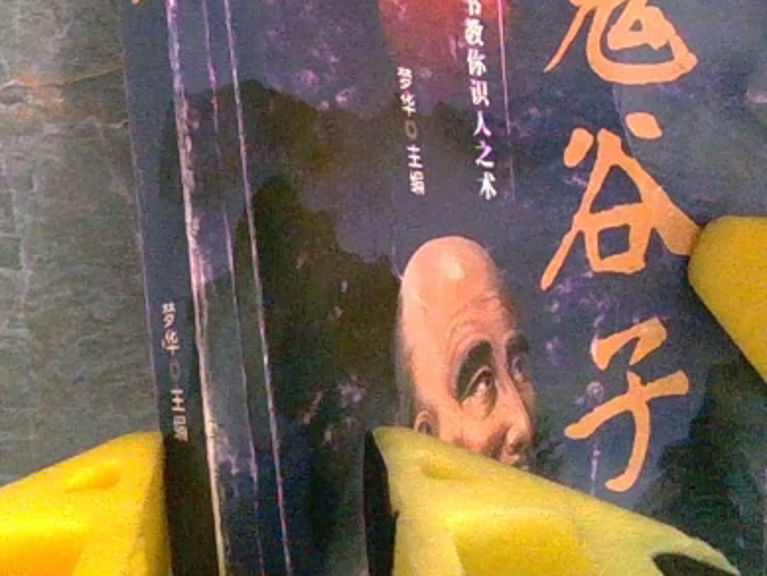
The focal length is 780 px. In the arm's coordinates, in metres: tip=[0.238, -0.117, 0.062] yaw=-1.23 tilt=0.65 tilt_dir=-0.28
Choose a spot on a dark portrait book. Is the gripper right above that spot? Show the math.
Dark portrait book: at (450, 6)
Where the gripper would land: (286, 472)
Offset right in the picture ~ 0.043 m
Offset up in the picture ~ 0.068 m
Picture right, in the arm's axes = (cos(yaw), sin(yaw)) = (cos(-1.23), sin(-1.23)) = (0.334, -0.942)
Picture up, in the arm's axes = (-sin(yaw), cos(yaw)) = (0.942, 0.334)
Move = offset right * picture right + offset up * picture up = 0.043 * (0.334, -0.942) + 0.068 * (0.942, 0.334) = (0.078, -0.018) m
New position = tip + move = (0.238, -0.117) + (0.078, -0.018) = (0.316, -0.135) m
Distance to move = sqrt(0.078**2 + (-0.018)**2) = 0.080 m
Lined up (within 0.02 m)? 0.080 >= 0.02, so no
